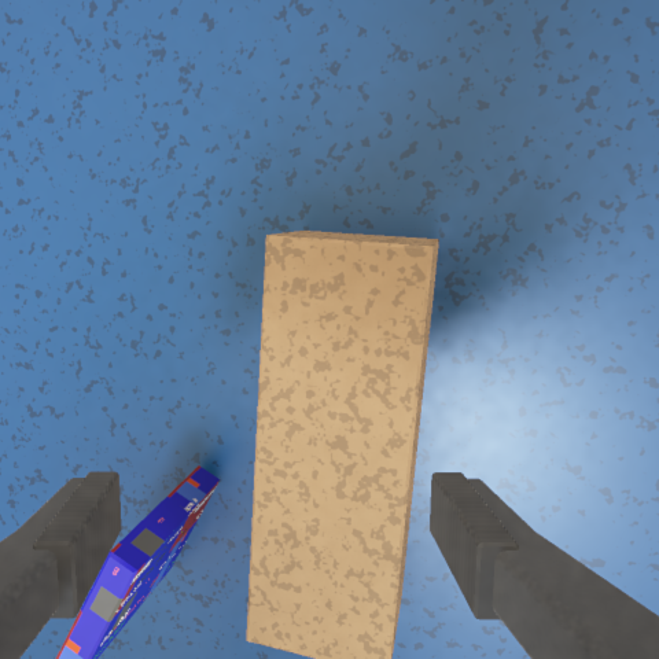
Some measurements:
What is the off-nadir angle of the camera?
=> 15°.
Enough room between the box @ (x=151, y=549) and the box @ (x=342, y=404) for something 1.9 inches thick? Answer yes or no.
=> No.
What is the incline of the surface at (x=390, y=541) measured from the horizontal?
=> 0°.
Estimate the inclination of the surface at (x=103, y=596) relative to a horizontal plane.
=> 0°.
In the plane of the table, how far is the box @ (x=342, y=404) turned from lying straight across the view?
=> 86°.
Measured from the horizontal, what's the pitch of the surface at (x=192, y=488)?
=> 90°.
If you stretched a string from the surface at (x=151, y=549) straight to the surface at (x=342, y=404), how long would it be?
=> 2.7 inches.
